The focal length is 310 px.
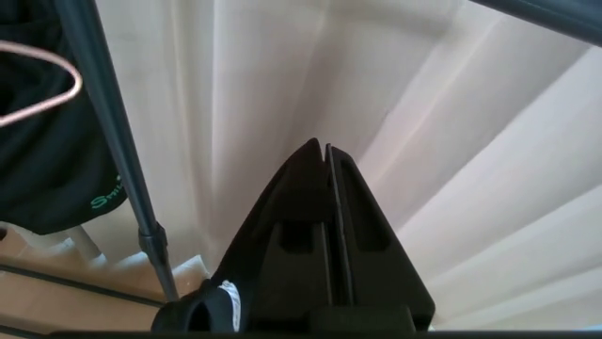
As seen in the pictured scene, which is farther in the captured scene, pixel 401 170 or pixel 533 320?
pixel 533 320

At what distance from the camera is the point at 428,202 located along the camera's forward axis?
0.556 meters

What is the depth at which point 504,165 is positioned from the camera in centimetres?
43.9

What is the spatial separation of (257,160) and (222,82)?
0.620 feet

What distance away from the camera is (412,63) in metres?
0.360

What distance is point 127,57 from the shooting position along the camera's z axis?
0.451m

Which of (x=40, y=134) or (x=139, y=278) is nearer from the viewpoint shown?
(x=40, y=134)

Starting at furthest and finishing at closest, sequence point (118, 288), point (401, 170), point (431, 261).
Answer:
1. point (118, 288)
2. point (431, 261)
3. point (401, 170)

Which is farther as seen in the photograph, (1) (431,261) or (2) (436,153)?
(1) (431,261)

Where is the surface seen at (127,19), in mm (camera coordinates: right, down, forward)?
(-227, -200, 400)

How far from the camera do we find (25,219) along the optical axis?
1.829ft

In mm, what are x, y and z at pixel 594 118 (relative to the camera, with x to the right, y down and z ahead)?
(346, -60, 348)

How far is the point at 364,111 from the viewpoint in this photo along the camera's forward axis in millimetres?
436

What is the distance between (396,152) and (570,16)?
30.8 centimetres

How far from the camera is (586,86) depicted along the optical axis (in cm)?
32.5

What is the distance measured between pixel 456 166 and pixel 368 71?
0.699 ft

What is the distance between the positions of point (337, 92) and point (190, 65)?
21.5 cm

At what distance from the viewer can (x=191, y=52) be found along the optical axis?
1.370 ft

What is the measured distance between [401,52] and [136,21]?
34.2cm

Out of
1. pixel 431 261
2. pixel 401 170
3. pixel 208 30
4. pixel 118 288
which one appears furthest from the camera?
pixel 118 288

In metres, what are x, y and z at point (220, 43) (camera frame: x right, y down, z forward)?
(-0.101, -0.164, 0.393)

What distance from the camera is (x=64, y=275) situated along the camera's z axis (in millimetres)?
1062

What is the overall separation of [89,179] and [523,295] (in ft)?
3.361
